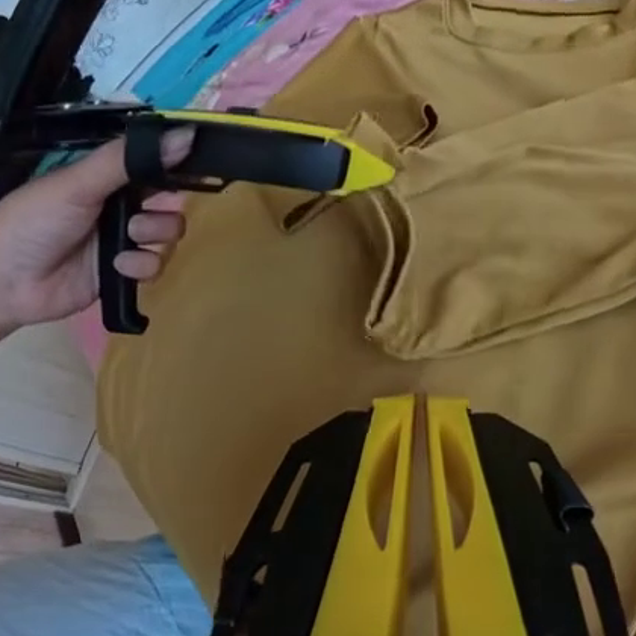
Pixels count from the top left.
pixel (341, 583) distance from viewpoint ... 2.5 inches
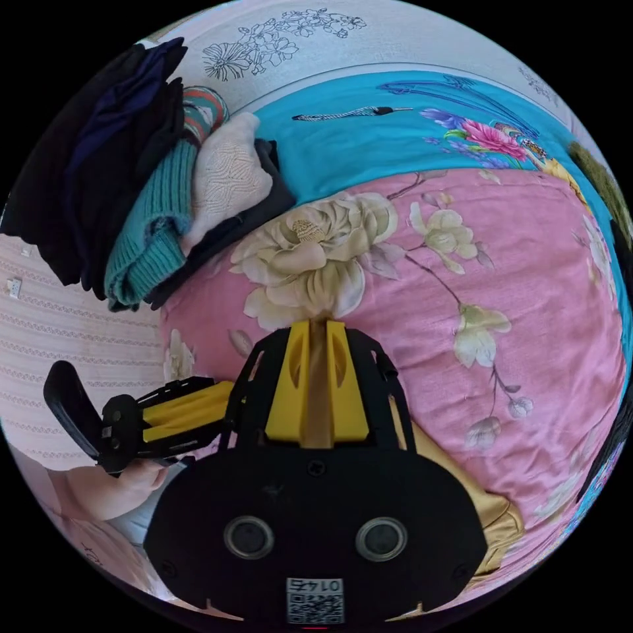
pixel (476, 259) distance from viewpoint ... 5.4 inches
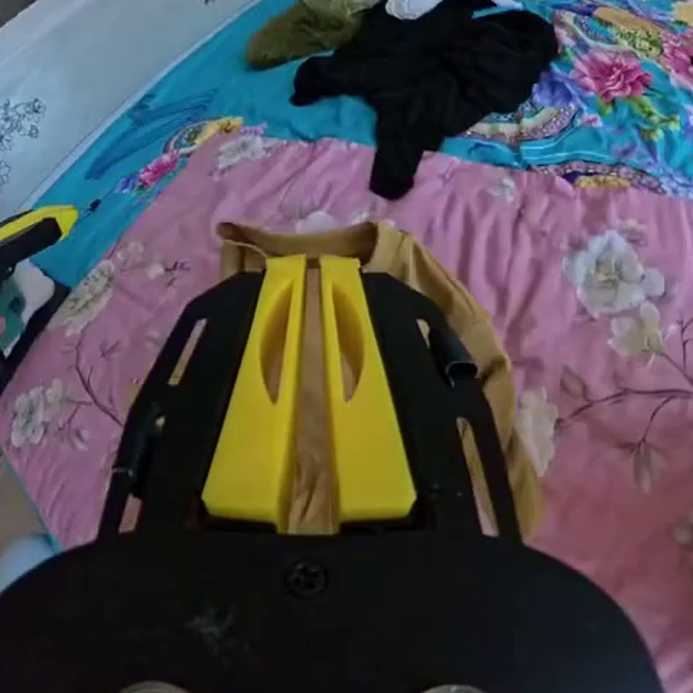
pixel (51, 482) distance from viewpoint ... 23.5 inches
